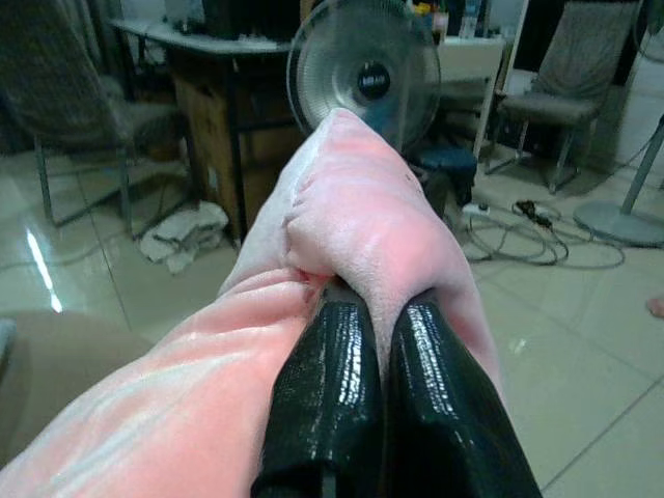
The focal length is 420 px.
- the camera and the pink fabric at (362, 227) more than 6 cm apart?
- Yes
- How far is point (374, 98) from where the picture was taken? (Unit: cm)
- Around 111.6 cm
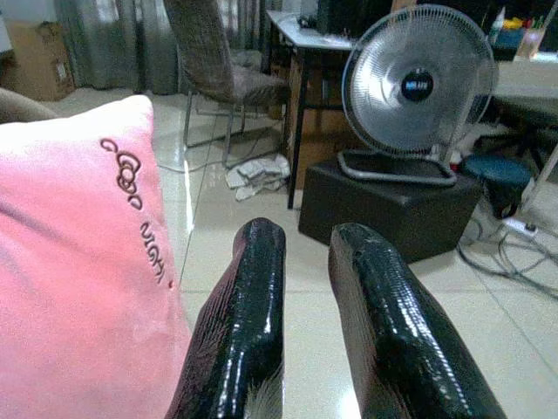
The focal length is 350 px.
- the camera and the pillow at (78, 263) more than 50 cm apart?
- No
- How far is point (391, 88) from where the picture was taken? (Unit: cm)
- Around 108.2 cm
